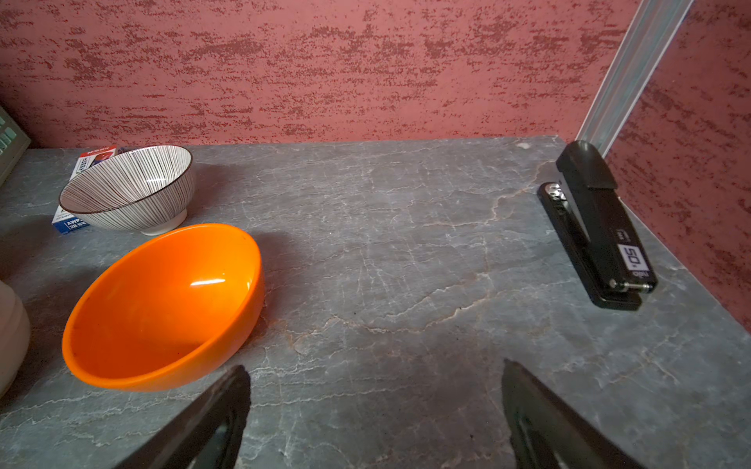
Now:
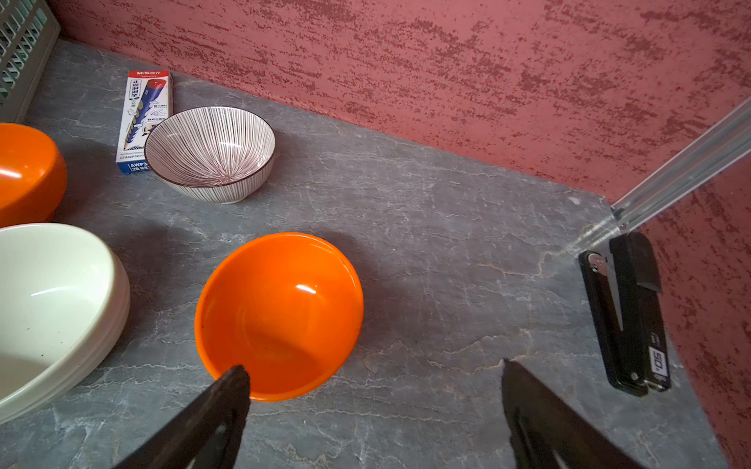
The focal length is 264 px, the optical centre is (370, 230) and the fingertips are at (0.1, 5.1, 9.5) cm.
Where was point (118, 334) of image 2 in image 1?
[12, 376]
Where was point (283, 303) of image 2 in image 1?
[182, 302]
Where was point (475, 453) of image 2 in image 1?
[431, 417]
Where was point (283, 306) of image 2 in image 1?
[183, 305]
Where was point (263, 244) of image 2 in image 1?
[158, 244]
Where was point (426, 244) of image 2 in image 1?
[365, 220]
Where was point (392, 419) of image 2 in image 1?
[325, 400]
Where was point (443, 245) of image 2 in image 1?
[384, 217]
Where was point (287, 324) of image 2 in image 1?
[186, 323]
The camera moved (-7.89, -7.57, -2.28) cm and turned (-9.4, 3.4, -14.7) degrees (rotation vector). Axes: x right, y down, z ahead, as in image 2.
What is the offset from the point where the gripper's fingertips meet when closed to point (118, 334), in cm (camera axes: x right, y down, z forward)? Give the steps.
Same point in image 1: (12, 376)
Lens distortion: small
With the camera's turn undone = (12, 376) rotated by (9.4, -3.4, 14.7) degrees = (-38, 236)
Parallax in x = -38 - 118 = -156 px
Pixels from centre = -38 - 370 = -408 px
Depth = (focal length * move right - pixels from centre * move ahead) / parallax = (264 * (-7.89) - (-408) * (-2.28)) / (-156) = (-2082.96 - 930.24) / (-156) = -3013.2 / (-156) = 19.3 cm
Right of the camera ~ -18.5 cm
Down from the camera ~ 7.2 cm
From the fingertips = (right, down, depth) - fingertips = (-18.5, 7.2, 19.3) - (0.1, 5.1, 9.5) = (-18.6, 2.1, 9.8) cm
Between the fingers? no
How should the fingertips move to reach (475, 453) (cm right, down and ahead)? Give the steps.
Same point in image 1: (431, 417)
Lens distortion: small
With the camera's turn undone = (431, 417) rotated by (9.4, -3.4, 14.7) degrees = (371, 364)
Parallax in x = 371 - 475 = -104 px
Pixels from centre = 371 - 370 = 1 px
Depth = (focal length * move right - pixels from centre * move ahead) / parallax = (264 * (-7.89) - 1 * (-2.28)) / (-104) = (-2082.96 - (-2.28)) / (-104) = -2080.68 / (-104) = 20.0 cm
Right of the camera ~ 8.0 cm
Down from the camera ~ 15.8 cm
From the fingertips = (right, down, depth) - fingertips = (8.0, 15.8, 20.0) - (0.1, 5.1, 9.5) = (7.9, 10.7, 10.5) cm
Between the fingers? no
